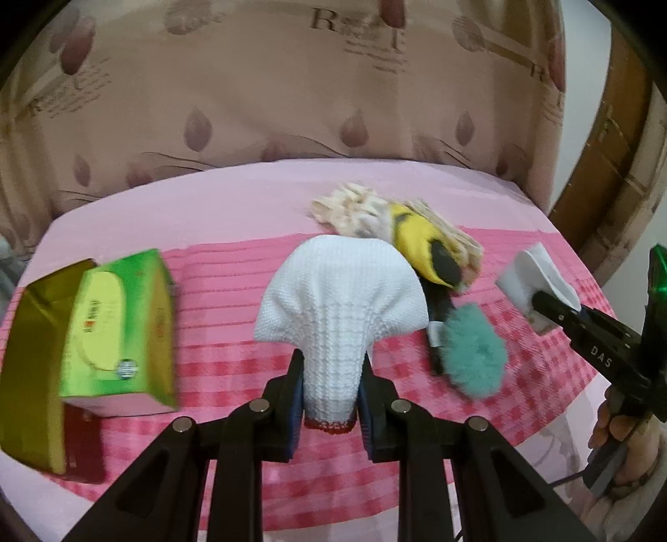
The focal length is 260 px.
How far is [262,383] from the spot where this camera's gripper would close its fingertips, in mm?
89

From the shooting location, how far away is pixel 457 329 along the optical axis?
191 mm

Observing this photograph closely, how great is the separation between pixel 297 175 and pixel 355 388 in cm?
37.8

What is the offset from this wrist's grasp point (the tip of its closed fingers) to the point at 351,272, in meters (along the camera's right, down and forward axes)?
(0.010, -0.041, -0.020)

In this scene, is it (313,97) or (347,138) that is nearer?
(313,97)

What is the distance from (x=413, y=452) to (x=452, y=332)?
16.1 cm

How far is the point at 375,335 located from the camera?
0.11 metres

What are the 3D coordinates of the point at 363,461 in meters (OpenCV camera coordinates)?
(0.025, 0.128, 0.154)

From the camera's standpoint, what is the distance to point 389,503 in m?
0.13

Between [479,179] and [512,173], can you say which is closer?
[479,179]

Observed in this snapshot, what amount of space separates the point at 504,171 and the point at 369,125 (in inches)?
16.16

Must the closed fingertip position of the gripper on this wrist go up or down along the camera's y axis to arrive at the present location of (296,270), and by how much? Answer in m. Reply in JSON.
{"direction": "up", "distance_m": 0.042}

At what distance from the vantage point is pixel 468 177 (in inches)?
18.20

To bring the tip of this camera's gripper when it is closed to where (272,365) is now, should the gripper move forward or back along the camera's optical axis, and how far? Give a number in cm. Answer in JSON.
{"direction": "forward", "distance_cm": 6.9}

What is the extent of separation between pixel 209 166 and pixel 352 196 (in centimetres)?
28.9

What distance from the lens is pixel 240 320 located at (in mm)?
222

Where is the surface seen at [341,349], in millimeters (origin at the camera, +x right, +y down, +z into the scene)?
(5, 25, 101)

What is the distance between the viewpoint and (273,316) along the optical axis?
0.12m

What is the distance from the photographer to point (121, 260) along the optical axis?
173 millimetres

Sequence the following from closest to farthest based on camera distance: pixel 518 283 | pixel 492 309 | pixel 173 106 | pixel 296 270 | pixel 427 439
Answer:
pixel 427 439 → pixel 296 270 → pixel 518 283 → pixel 492 309 → pixel 173 106

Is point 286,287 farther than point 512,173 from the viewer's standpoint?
No

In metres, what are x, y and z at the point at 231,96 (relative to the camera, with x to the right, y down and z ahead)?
(-0.161, -0.311, 0.311)

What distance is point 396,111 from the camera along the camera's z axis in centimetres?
36.4

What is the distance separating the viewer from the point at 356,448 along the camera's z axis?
6.33 inches

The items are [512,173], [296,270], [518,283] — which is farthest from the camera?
[512,173]

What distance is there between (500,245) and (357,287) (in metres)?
0.34

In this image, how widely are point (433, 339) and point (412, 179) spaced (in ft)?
1.07
